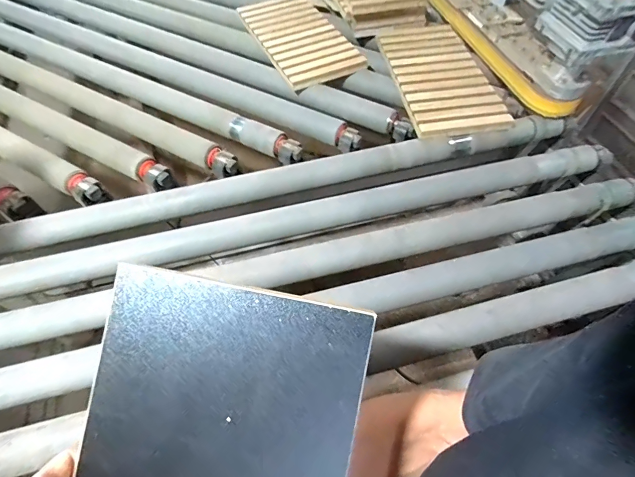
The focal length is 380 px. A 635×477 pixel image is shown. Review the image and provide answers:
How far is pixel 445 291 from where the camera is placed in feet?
1.93

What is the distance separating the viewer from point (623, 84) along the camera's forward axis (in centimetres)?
125.0

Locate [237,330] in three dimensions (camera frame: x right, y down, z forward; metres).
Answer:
(-0.056, 0.064, 0.266)

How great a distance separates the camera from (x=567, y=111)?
0.71 m

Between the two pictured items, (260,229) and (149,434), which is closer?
(149,434)

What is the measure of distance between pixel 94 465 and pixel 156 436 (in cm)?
4.8

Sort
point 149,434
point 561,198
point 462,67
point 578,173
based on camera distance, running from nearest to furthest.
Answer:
point 149,434
point 561,198
point 578,173
point 462,67

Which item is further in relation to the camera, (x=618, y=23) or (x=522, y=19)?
(x=522, y=19)

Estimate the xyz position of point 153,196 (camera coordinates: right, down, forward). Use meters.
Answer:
(-0.286, -0.073, 0.666)

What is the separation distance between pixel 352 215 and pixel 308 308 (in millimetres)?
417

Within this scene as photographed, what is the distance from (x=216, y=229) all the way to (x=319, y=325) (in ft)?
1.39

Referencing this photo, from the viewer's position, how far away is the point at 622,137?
1536 millimetres

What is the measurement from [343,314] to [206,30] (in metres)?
1.06

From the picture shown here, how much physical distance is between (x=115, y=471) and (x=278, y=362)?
136 millimetres

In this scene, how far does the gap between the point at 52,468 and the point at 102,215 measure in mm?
490

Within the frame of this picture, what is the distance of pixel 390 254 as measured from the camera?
2.093 feet

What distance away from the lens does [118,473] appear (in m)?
0.27

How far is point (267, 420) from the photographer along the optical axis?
0.26 metres

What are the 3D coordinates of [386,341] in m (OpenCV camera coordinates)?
(0.096, 0.142, 0.524)

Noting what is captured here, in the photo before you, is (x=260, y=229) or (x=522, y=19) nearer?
(x=260, y=229)

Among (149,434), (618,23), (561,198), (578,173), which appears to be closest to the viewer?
(149,434)

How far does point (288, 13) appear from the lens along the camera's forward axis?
3.192ft

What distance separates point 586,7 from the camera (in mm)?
567
